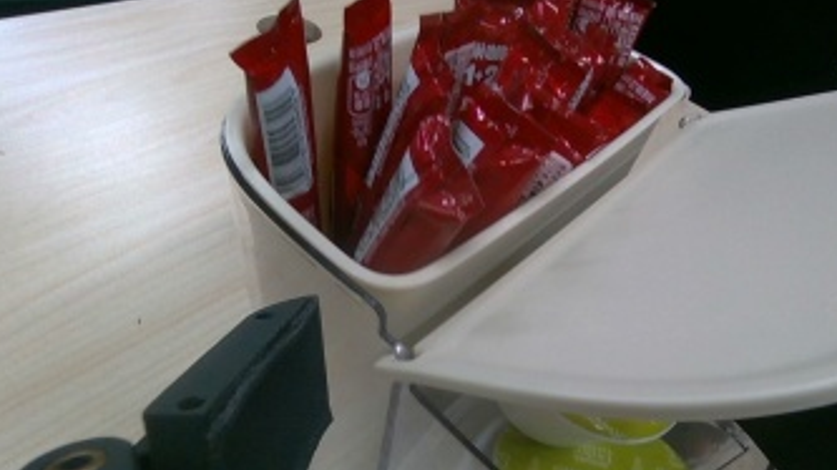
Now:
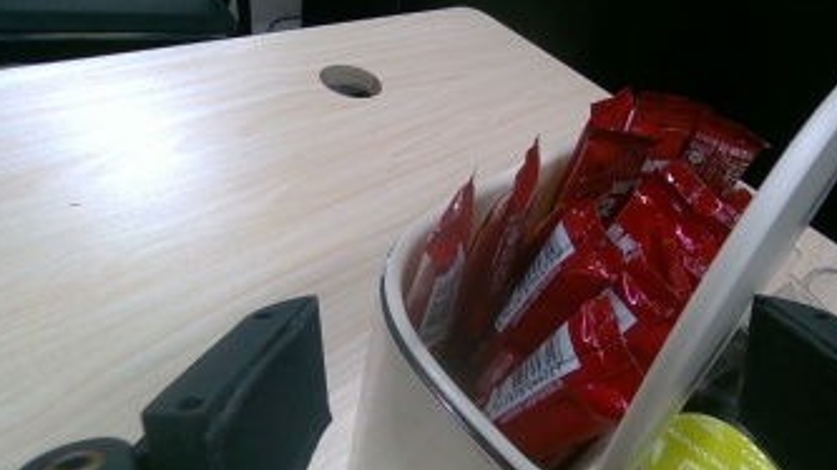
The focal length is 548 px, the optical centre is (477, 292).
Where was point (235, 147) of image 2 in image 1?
[167, 94]
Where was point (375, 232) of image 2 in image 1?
hidden
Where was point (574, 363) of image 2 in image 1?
[414, 179]
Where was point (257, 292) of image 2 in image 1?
[188, 225]
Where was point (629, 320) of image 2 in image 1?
[478, 145]
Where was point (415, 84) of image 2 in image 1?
hidden
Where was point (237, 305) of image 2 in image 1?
[168, 237]
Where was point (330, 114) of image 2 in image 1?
hidden
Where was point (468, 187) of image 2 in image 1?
[292, 12]
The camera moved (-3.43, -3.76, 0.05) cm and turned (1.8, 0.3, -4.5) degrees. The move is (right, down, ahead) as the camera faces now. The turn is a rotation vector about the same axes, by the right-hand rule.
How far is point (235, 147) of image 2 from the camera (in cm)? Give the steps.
In image 1: (167, 94)
Lens distortion: small
Corrected for the turn = (167, 94) rotated by (-1.8, -0.3, 4.5) degrees = (182, 89)
Disparity in y = 89 - 147 = -58 px
Pixels from centre = 89 - 292 = -203 px
Depth = (focal length * move down - pixels from centre * move ahead) / disparity = (548 * (-3.76) - (-203) * 0.05) / (-58) = (-2060.48 - (-10.15)) / (-58) = -2050.33 / (-58) = 35.4 cm
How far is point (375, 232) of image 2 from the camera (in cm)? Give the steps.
In image 1: hidden, so can't triangulate
Estimated depth: about 33.2 cm
